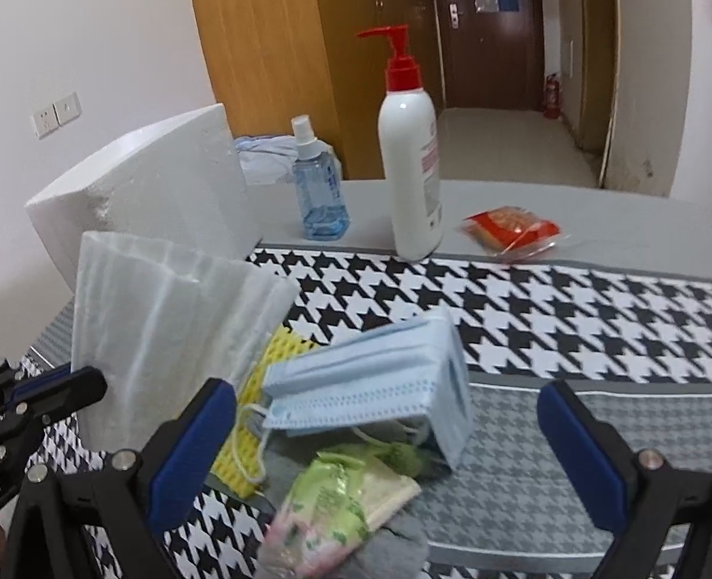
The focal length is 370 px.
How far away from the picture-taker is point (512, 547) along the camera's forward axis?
135mm

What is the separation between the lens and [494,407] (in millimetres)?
200

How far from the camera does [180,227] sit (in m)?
0.28

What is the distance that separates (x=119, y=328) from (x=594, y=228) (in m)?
0.40

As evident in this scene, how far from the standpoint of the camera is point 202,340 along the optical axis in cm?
16.2

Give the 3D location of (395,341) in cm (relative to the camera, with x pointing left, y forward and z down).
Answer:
(-1.5, 14.0, 2.0)

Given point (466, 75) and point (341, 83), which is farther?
point (466, 75)

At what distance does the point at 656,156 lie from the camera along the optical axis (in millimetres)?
955

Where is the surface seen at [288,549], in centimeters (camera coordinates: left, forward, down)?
(3.2, 12.6, 11.2)

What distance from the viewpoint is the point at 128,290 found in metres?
0.14

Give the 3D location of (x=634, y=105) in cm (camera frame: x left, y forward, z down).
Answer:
(-123.0, 110.7, -82.6)

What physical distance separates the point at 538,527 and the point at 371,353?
13.0 centimetres

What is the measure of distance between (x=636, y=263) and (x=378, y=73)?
1.74m

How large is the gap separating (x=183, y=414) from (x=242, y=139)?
5.367 ft

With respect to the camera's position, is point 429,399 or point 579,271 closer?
point 429,399

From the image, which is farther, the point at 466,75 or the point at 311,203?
the point at 466,75

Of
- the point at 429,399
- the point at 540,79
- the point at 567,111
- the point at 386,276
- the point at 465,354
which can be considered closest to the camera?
the point at 429,399

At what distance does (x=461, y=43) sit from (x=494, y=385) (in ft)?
12.14

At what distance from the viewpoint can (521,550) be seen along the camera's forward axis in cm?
13.3

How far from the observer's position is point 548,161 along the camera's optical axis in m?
2.09

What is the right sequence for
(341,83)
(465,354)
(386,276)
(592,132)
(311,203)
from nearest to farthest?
(465,354) → (386,276) → (311,203) → (341,83) → (592,132)

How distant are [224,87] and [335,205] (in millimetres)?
1398

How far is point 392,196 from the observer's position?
287 millimetres
